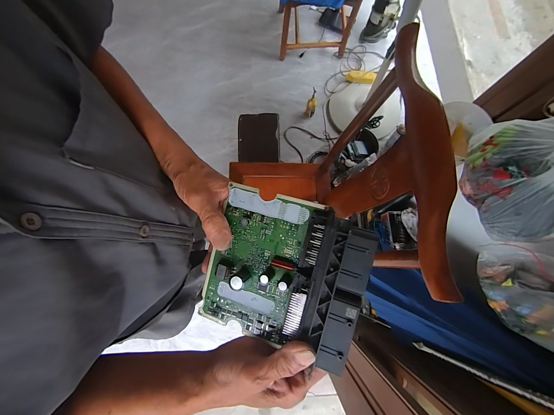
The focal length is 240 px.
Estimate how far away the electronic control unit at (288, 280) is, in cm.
25.1
